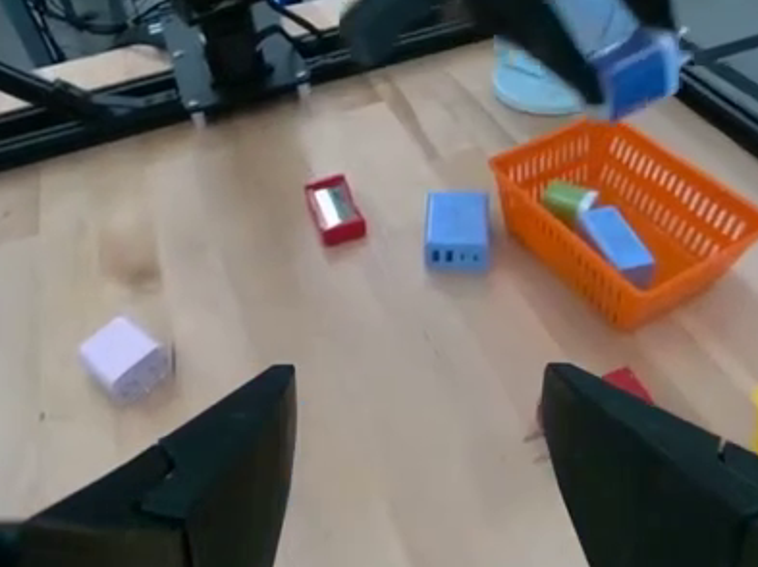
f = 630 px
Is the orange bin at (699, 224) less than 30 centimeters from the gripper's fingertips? No
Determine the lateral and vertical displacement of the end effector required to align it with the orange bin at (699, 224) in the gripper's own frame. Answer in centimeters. 21.7 centimeters right, 5.6 centimeters down
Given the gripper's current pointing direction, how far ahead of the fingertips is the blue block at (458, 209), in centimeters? 35.2 centimeters
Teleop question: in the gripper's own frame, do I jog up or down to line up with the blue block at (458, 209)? Down
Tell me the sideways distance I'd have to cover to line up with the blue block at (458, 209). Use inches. 2.2 inches right
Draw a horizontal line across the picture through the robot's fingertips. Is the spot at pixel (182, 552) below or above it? Below
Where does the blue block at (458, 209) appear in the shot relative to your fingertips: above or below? Above
